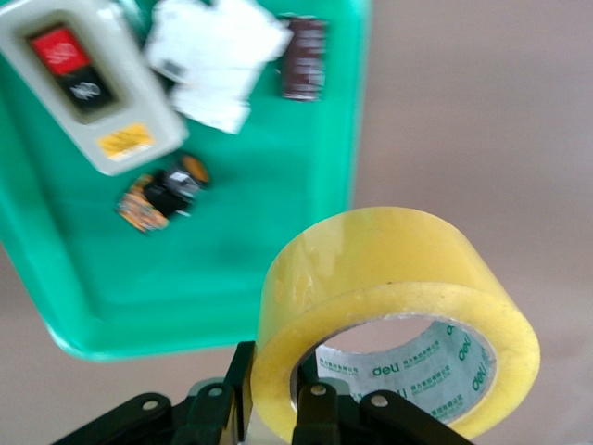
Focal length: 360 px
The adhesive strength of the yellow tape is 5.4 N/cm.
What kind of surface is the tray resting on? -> The tray is resting on a plain, brownish-grey surface.
So how far is the roll at x=394, y=311 from the spot at x=18, y=131 in meters? No need to be exact. -> about 0.28 meters
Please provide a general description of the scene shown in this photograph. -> A black gripper is positioned at a roll of yellow tape in the foreground. Behind it, a green tray holds a pale switch box with red and black buttons, some crumpled white material, a dark brown packaged item and a small black and orange object. The tray rests on a plain, brownish-grey surface.
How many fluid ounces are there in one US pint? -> 16 US fluid ounces
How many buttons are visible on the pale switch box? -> Two buttons
Taking 0.05 meters as the threshold, is the roll at x=394, y=311 beyond it from the camera? (yes/no) -> yes
Looking at this photo, is the red button at x=62, y=51 or the green rectangular plastic tray at x=233, y=269 farther from where the picture was taken? -> the green rectangular plastic tray
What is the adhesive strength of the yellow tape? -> 5.4 N/cm
Please estimate how far the red button at x=62, y=51 lies from the green rectangular plastic tray at x=233, y=269. Report lengths in meters. No need to be exact. -> about 0.22 meters
